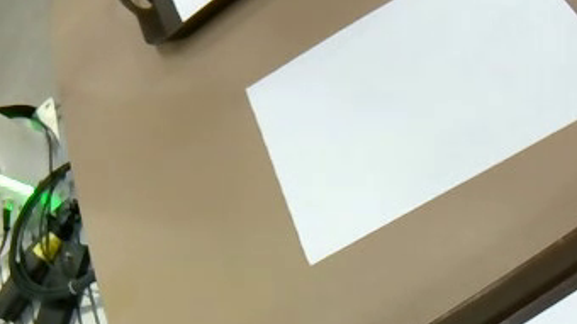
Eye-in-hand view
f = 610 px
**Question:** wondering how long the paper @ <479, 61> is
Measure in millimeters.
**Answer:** 294

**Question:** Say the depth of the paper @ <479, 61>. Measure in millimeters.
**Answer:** 494

